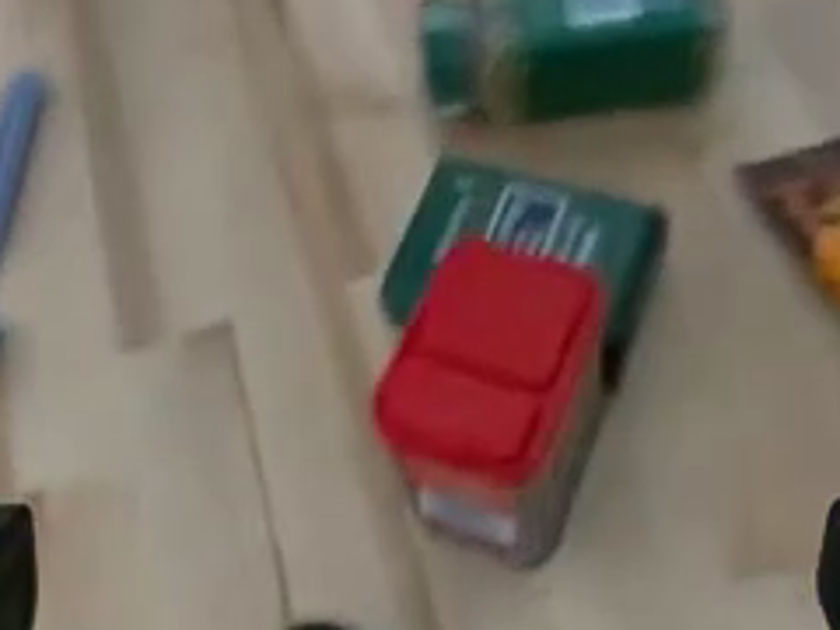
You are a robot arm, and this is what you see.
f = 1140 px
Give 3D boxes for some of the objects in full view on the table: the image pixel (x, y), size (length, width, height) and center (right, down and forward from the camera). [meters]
- red spice container: [488, 404], [0.068, 0.050, 0.082], [0.025, 0.033, 0.333] m

